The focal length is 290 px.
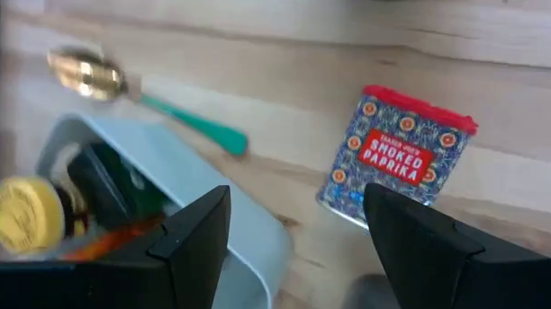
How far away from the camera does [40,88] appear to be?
317 millimetres

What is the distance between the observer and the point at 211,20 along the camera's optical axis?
245mm

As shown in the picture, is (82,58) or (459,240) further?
(82,58)

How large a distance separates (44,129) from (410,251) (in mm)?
385

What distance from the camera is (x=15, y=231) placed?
7.14 inches

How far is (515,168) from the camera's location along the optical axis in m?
0.190

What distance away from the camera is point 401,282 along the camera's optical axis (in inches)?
3.25

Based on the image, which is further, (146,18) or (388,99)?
(146,18)

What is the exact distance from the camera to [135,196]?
195 millimetres

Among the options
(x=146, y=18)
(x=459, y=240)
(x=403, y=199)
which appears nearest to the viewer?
(x=459, y=240)

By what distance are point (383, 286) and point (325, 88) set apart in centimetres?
15.8

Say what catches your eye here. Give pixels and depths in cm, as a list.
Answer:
- green handle [210, 128]: 25.4 cm
- blue patterned smoked paprika tin [399, 157]: 17.0 cm

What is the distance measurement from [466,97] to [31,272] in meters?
0.229

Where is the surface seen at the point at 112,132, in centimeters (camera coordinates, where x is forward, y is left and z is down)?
(19.6, 10.9, -1.5)

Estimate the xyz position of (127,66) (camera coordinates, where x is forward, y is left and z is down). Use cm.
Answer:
(27.7, 14.1, -8.4)

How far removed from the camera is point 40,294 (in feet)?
0.115

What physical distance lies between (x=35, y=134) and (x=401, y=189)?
0.381 m

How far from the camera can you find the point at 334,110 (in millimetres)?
222
